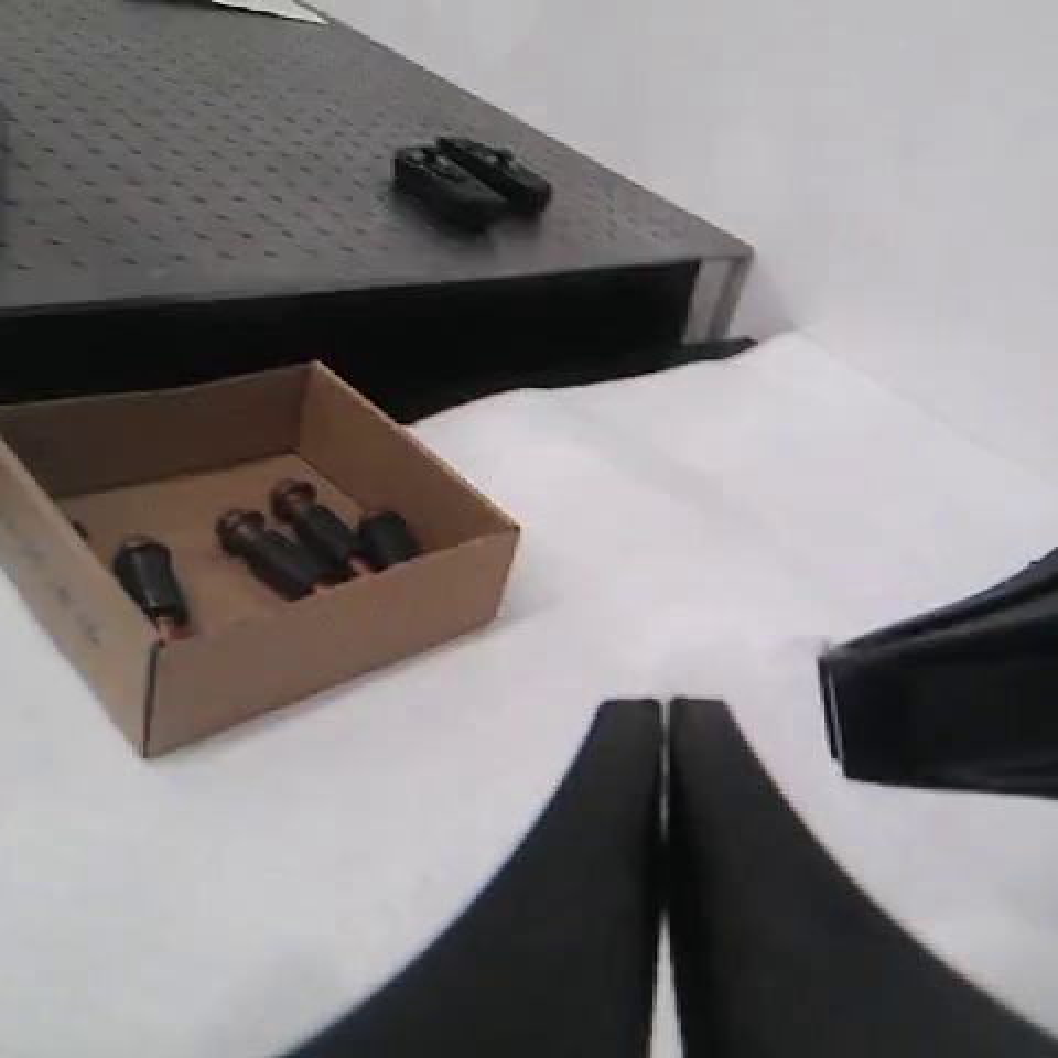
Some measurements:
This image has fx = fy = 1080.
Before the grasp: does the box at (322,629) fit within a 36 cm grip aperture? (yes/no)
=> Yes
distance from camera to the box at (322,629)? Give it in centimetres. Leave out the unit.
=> 38.3
